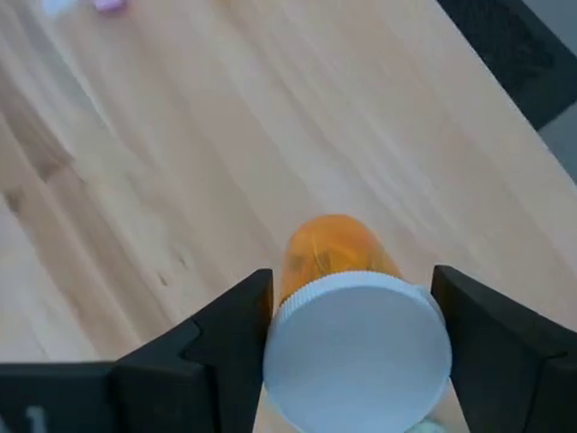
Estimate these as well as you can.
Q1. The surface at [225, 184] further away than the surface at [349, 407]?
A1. Yep.

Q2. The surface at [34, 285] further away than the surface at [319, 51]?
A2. Yep.

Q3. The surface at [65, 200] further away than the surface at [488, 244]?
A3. Yep.

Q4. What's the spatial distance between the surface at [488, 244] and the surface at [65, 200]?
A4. 387 mm.

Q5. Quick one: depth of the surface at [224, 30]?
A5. 226 mm.

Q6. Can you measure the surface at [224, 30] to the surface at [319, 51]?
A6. 57 mm.

